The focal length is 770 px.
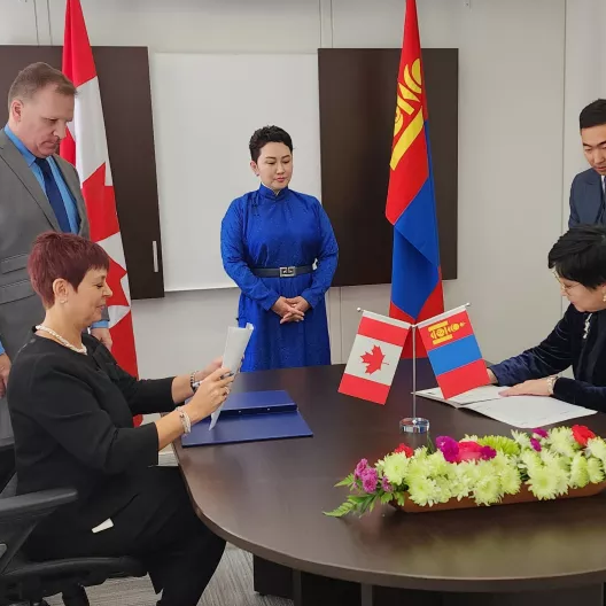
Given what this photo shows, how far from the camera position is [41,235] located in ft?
6.77

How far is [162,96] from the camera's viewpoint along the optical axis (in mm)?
4175

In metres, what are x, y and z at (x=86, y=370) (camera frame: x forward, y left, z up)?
(1.97, 0.55, -0.17)

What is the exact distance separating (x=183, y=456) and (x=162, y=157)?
261 centimetres

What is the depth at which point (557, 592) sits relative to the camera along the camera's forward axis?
1.63 metres

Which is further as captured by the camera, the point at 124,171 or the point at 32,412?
the point at 124,171

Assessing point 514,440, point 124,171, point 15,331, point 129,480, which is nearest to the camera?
point 514,440

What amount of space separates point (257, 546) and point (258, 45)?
3.40m

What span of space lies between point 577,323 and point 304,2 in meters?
2.65

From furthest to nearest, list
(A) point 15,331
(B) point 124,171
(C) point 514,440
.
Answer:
1. (B) point 124,171
2. (A) point 15,331
3. (C) point 514,440

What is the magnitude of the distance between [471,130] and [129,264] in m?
2.16

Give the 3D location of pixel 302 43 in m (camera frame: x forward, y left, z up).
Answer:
(4.31, 0.00, 1.45)

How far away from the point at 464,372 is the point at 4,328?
158 centimetres

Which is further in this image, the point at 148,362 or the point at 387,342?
the point at 148,362

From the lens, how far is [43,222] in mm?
2685

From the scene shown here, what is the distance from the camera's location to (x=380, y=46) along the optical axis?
4.43m

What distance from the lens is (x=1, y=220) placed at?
2636mm

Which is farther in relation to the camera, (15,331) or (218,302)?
(218,302)

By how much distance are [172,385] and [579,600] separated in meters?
1.30

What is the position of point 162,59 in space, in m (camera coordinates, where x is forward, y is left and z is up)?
(4.14, 0.75, 1.30)

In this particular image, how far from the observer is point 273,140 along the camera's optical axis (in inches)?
139

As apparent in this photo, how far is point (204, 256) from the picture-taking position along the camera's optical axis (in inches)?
172

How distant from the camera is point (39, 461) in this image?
1940 mm
